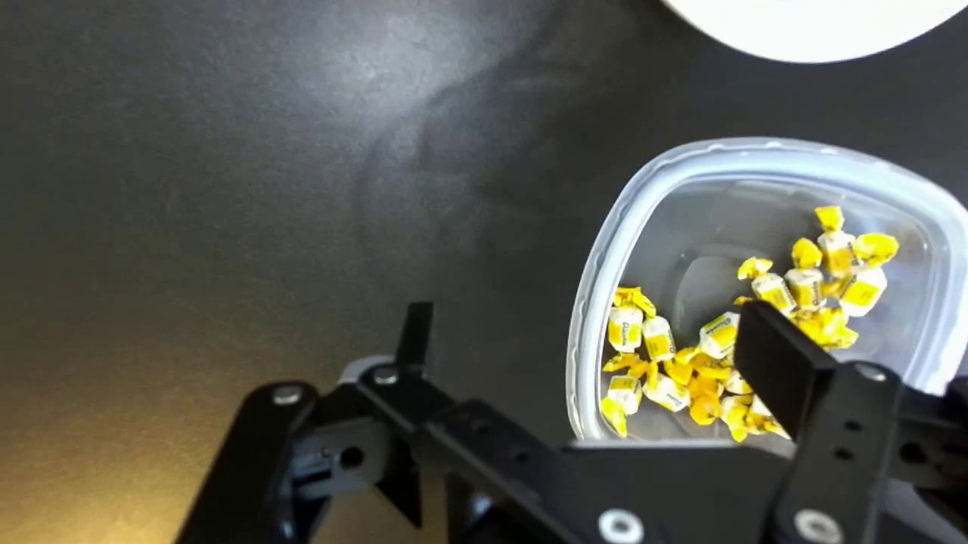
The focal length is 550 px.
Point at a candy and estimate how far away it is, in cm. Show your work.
Location: (767, 284)
Edges: (746, 261), (793, 308)
Apparent span = sqrt((793 - 746)^2 + (308 - 261)^2) = 66 px
True span: about 3.5 cm
Depth = focal length * true span / apparent span = 550 * 3.5 / 66 = 29.2 cm
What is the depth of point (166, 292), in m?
0.315
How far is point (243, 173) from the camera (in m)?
0.295
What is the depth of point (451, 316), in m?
0.315
